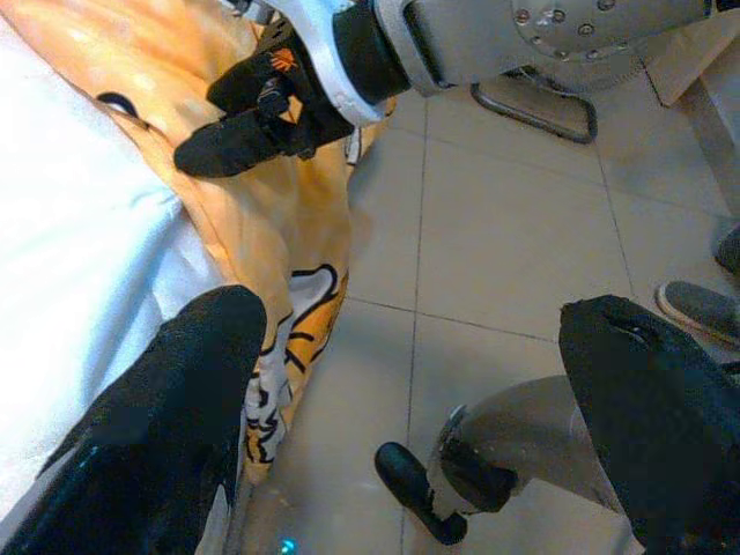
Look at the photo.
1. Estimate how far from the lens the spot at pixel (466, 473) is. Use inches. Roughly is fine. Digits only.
18
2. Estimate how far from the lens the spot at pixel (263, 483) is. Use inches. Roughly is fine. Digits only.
28
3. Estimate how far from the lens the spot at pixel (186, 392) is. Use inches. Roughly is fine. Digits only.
3
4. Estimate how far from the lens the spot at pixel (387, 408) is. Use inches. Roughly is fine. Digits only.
32
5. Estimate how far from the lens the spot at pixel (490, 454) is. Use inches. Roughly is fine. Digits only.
18
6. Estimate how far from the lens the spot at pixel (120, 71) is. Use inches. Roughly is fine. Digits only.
10
